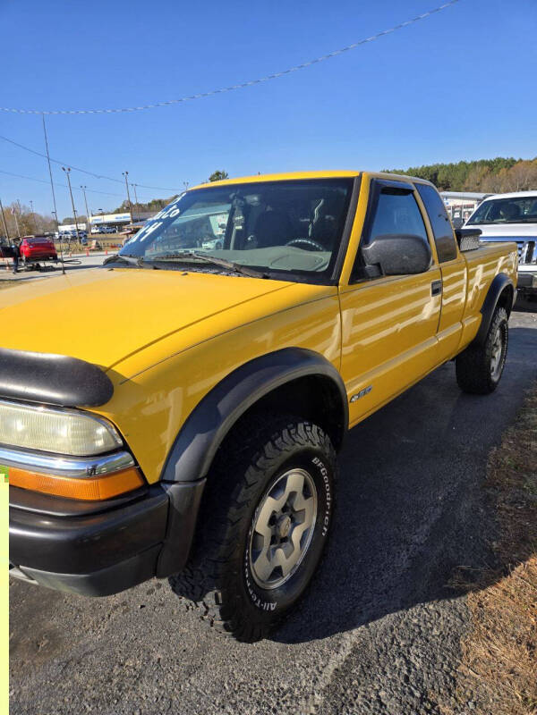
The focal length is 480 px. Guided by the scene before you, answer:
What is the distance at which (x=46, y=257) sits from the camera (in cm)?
2433

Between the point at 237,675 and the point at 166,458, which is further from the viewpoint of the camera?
the point at 237,675

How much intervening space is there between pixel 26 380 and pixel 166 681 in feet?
4.23

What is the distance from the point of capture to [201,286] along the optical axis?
2.15 metres

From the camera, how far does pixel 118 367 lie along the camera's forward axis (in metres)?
1.46

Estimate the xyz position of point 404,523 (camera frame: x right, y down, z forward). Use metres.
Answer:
(0.78, 0.94, 2.73)

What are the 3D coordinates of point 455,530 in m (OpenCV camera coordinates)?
(1.02, 0.95, 2.62)

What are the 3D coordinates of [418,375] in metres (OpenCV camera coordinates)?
(1.00, 0.12, 3.21)

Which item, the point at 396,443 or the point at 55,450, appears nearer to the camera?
the point at 55,450

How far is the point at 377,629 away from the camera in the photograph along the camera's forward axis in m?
2.03

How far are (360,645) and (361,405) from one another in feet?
3.67

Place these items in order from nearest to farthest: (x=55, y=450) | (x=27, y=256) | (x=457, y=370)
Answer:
(x=55, y=450) → (x=457, y=370) → (x=27, y=256)

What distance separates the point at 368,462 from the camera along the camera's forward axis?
3.43m

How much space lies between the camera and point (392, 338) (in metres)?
2.76

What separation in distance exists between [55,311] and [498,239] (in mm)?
8031

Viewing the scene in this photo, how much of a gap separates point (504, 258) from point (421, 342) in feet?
6.67

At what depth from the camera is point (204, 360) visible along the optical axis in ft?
5.35

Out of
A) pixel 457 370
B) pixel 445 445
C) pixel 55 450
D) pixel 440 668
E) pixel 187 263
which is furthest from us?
pixel 457 370

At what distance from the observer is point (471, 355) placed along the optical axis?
4.32m

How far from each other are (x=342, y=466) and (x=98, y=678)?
6.53 feet

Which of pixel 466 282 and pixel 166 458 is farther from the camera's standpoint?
pixel 466 282

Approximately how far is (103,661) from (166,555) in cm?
77

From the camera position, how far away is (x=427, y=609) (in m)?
2.11
